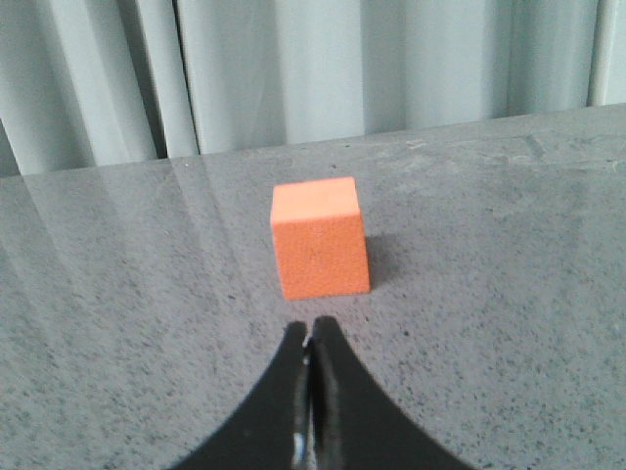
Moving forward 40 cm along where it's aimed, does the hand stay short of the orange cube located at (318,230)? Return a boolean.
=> false
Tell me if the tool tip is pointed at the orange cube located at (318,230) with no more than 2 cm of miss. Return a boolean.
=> false
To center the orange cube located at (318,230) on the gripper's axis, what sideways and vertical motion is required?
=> right by 0.3 cm, then down by 4.0 cm
